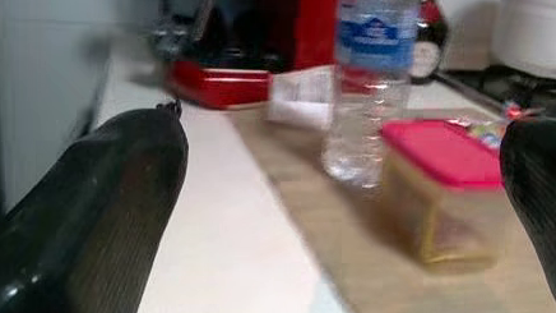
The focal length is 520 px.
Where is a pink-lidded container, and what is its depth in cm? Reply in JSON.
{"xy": [444, 197], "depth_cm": 30.4}
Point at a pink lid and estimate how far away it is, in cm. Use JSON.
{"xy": [438, 146], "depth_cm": 33.6}
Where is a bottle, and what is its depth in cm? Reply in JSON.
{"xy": [432, 28], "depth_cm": 74.5}
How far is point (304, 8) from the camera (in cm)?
56.3
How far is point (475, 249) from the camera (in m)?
0.329
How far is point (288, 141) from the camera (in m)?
0.493
